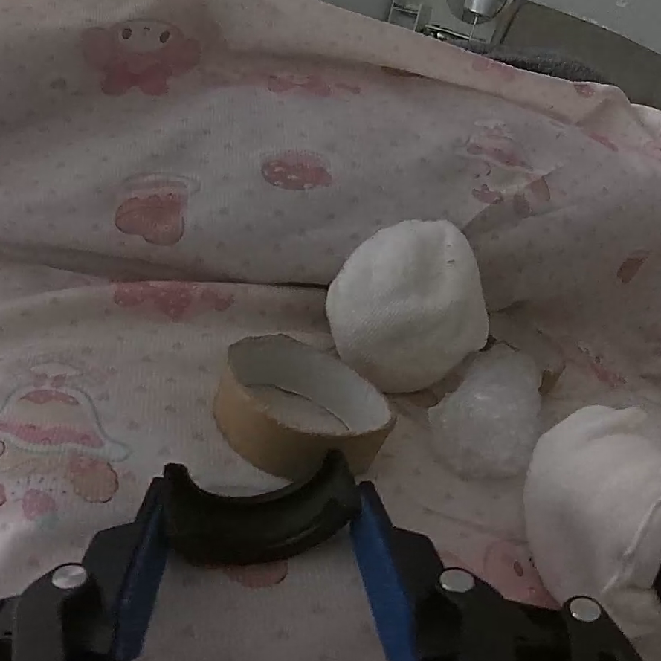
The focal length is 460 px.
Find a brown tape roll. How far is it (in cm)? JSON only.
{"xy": [311, 397], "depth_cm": 16.0}
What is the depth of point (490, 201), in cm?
18.5
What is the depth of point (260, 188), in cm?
18.0
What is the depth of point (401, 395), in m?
0.18
